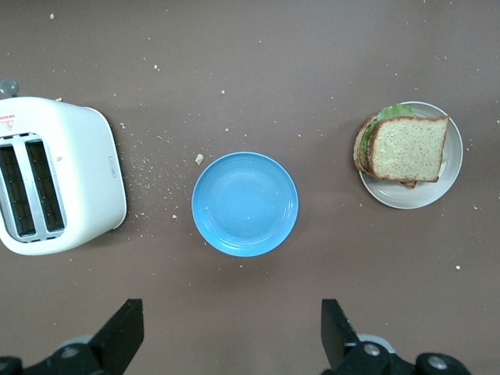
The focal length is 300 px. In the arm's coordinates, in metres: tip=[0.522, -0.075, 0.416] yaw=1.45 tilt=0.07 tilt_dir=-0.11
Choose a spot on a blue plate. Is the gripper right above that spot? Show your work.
Blue plate: pixel (244, 203)
Going straight down, the gripper lands at: (247, 189)
Offset right in the image ≈ -0.005 m
Offset up in the image ≈ -0.026 m
Image right, in the arm's axes = (cos(yaw), sin(yaw)) = (cos(1.45), sin(1.45)) = (0.121, 0.993)
Image up, in the arm's axes = (-sin(yaw), cos(yaw)) = (-0.993, 0.121)
Move = offset right × image right + offset up × image up = -0.005 × (0.121, 0.993) + (-0.026) × (-0.993, 0.121) = (0.025, -0.008) m
Goal = tip + move = (0.522, -0.075) + (0.025, -0.008) = (0.547, -0.083) m
Length of the move = √(0.025² + (-0.008)²) = 0.026 m
Lined up (within 0.02 m)? 0.026 ≥ 0.02, so no
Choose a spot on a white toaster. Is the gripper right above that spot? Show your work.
White toaster: pixel (55, 176)
Going straight down, the gripper lands at: (247, 189)
Offset right in the image ≈ -0.259 m
Offset up in the image ≈ 0.049 m
Image right, in the arm's axes = (cos(yaw), sin(yaw)) = (cos(1.45), sin(1.45)) = (0.121, 0.993)
Image up, in the arm's axes = (-sin(yaw), cos(yaw)) = (-0.993, 0.121)
Move = offset right × image right + offset up × image up = -0.259 × (0.121, 0.993) + 0.049 × (-0.993, 0.121) = (-0.080, -0.251) m
Goal = tip + move = (0.522, -0.075) + (-0.080, -0.251) = (0.442, -0.326) m
Length of the move = √((-0.080)² + (-0.251)²) = 0.263 m
Lined up (within 0.02 m)? 0.263 ≥ 0.02, so no
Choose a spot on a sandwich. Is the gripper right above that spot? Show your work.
Sandwich: pixel (408, 147)
Going straight down, the gripper lands at: (247, 189)
Offset right in the image ≈ 0.269 m
Offset up in the image ≈ 0.076 m
Image right, in the arm's axes = (cos(yaw), sin(yaw)) = (cos(1.45), sin(1.45)) = (0.121, 0.993)
Image up, in the arm's axes = (-sin(yaw), cos(yaw)) = (-0.993, 0.121)
Move = offset right × image right + offset up × image up = 0.269 × (0.121, 0.993) + 0.076 × (-0.993, 0.121) = (-0.043, 0.276) m
Goal = tip + move = (0.522, -0.075) + (-0.043, 0.276) = (0.479, 0.201) m
Length of the move = √((-0.043)² + 0.276²) = 0.279 m
Lined up (within 0.02 m)? 0.279 ≥ 0.02, so no
